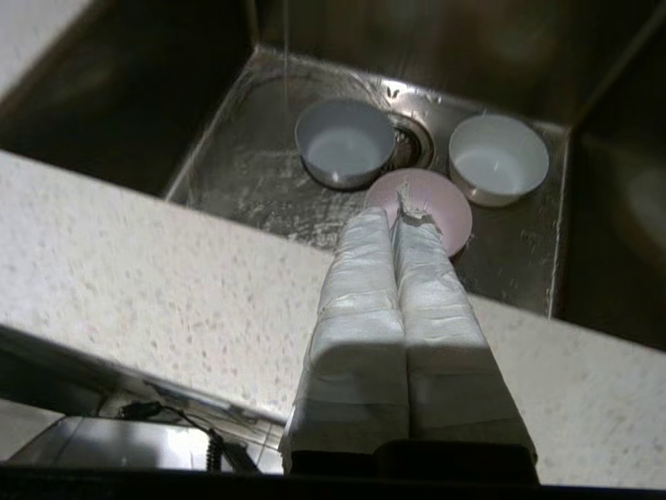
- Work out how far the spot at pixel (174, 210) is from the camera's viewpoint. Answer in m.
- roughly 0.27 m
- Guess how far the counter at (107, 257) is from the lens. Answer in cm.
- roughly 25 cm
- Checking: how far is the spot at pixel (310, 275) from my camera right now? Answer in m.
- roughly 0.25 m
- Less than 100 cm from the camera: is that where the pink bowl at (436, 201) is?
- yes
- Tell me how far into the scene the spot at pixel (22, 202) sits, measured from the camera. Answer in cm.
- roughly 27 cm
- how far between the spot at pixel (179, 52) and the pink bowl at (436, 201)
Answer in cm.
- roughly 35 cm
